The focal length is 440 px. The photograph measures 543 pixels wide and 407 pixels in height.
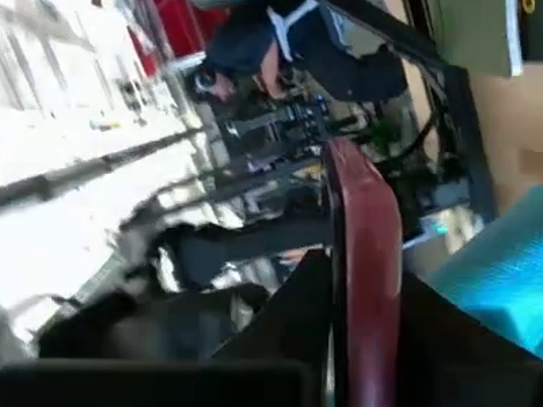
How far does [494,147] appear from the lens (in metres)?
0.439

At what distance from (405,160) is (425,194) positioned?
75mm

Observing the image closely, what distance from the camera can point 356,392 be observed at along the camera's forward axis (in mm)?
68

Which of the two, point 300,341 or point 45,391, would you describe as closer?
point 45,391

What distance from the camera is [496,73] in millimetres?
342

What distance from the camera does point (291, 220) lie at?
53.1 centimetres

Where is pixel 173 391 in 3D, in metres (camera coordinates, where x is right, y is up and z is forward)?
(-0.008, -0.015, 0.037)

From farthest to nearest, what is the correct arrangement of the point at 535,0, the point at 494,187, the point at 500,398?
the point at 494,187
the point at 535,0
the point at 500,398

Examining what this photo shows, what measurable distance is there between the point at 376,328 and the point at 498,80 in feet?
1.312

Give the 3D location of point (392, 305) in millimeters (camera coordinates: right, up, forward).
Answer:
(19, -16, 68)

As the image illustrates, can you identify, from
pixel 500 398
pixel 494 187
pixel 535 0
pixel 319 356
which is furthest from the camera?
pixel 494 187

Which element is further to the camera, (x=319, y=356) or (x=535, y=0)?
(x=535, y=0)

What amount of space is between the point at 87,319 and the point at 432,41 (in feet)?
1.304

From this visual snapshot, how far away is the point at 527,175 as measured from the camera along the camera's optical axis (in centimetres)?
39.8

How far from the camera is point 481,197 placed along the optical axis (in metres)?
0.463

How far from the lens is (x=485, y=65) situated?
1.163ft

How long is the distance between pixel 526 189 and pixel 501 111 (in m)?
0.080

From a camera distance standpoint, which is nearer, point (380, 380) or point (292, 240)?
point (380, 380)

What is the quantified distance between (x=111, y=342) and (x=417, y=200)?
12.35 inches

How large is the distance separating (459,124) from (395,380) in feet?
1.437

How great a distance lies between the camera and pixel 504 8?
0.992ft

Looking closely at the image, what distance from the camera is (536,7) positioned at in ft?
0.928

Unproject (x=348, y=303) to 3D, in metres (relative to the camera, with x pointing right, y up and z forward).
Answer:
(0.012, -0.016, 0.068)
